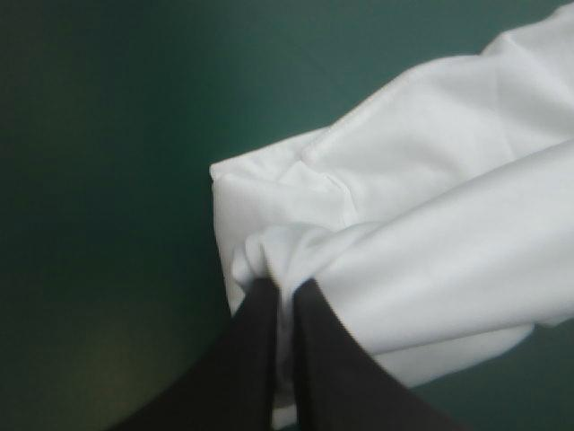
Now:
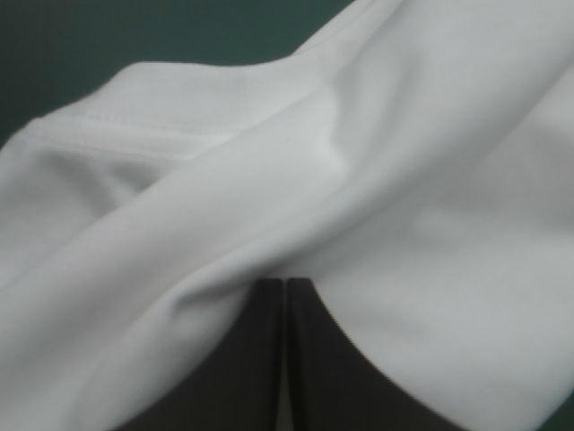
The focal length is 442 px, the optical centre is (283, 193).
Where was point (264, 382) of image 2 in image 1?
on the gripper
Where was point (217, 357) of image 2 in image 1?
on the gripper
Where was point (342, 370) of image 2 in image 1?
on the gripper
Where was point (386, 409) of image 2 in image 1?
on the gripper
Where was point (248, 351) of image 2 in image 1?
on the gripper
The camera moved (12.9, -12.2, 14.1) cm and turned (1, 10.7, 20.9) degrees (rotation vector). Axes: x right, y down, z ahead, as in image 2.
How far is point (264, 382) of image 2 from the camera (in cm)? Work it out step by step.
Same point in image 1: it moves with the camera, so can't triangulate
Depth by eye ≈ 7.2 cm
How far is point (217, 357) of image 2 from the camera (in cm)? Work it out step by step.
Same point in image 1: it moves with the camera, so can't triangulate
Depth by eye ≈ 7.9 cm
